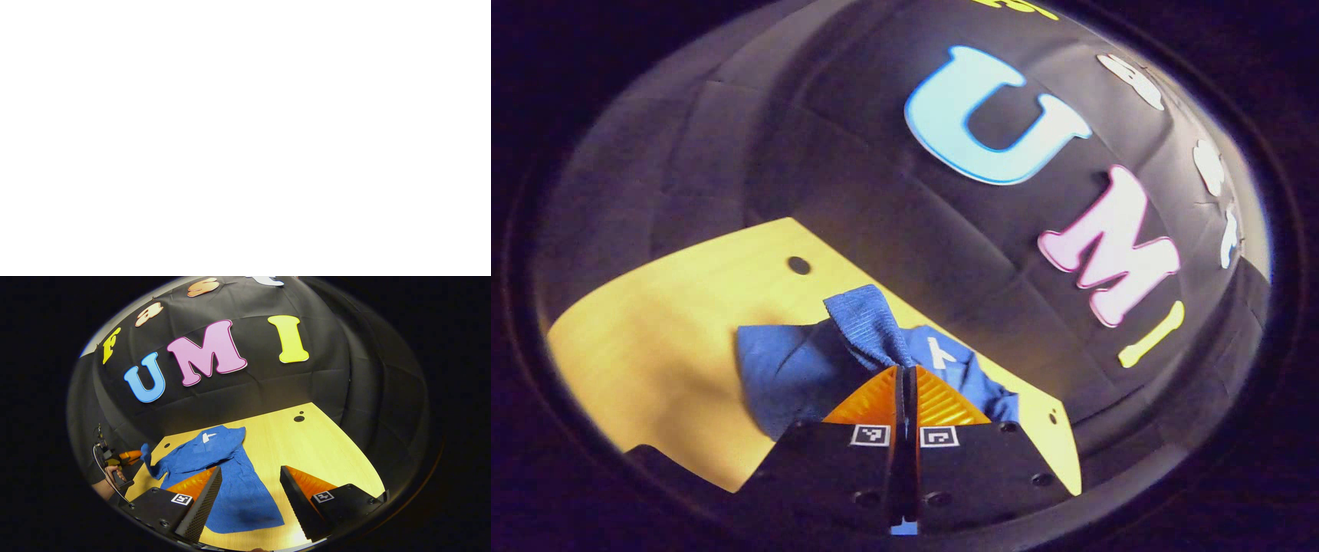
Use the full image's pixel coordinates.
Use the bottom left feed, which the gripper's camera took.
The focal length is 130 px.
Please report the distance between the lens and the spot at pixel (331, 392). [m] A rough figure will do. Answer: 0.60m
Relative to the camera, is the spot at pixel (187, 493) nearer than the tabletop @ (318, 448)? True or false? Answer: true
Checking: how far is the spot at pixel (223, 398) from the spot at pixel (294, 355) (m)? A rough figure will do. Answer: 0.44m
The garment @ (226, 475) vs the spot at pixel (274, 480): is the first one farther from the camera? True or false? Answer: true
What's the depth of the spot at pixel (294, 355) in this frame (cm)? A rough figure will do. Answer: 50cm
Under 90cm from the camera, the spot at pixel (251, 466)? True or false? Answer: true
